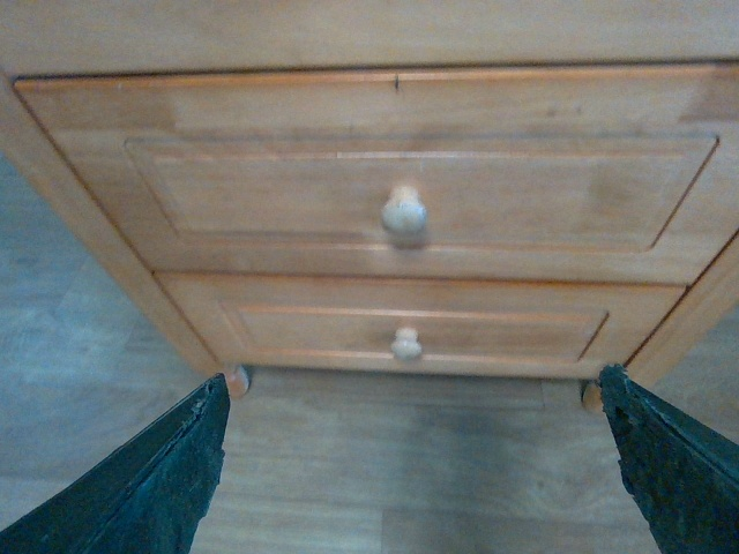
[request] The gripper tips — how far from the drawer near [289, 185]? Use a full sentence.
[reply] The distance from the fingertips to the drawer near [289, 185] is 17.4 cm.
